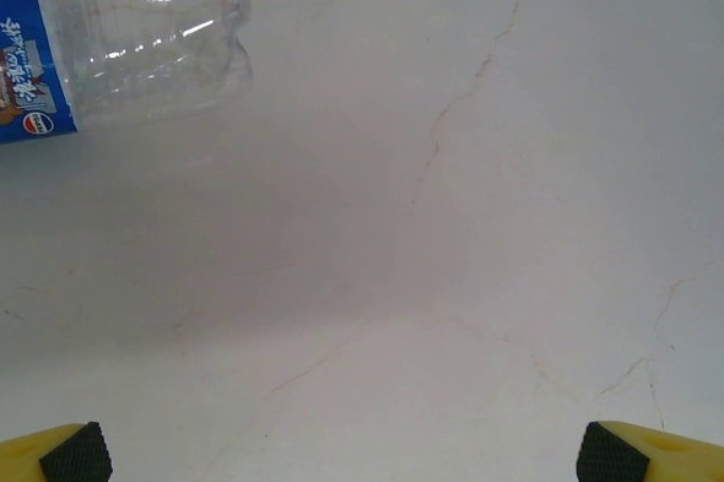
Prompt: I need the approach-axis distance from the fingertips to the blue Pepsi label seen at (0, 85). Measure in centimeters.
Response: Roughly 7.7 cm

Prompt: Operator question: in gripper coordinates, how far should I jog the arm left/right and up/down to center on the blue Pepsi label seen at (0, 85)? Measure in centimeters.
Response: Left: 9.7 cm / up: 6.0 cm

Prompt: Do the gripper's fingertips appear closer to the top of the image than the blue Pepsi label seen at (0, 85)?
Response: No

